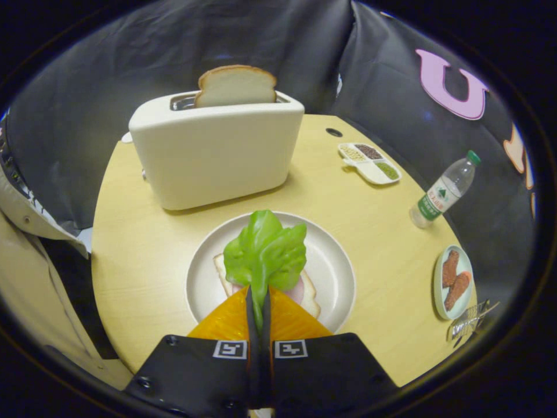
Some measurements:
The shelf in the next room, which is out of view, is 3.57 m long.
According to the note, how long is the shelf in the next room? The shelf in the next room is 3.57 m long.
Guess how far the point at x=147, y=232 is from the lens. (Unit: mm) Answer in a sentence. The depth of the point at x=147, y=232 is 231 mm.
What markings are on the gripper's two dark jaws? Each jaw has a black-and-white square marker on it.
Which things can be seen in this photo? There is a toaster with bread, a plate with bread and a green leaf, a bottle, a small divided dish, and an oval dish of brown food on a table, with a gripper in front.
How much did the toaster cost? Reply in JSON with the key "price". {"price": "can't tell from the photo"}
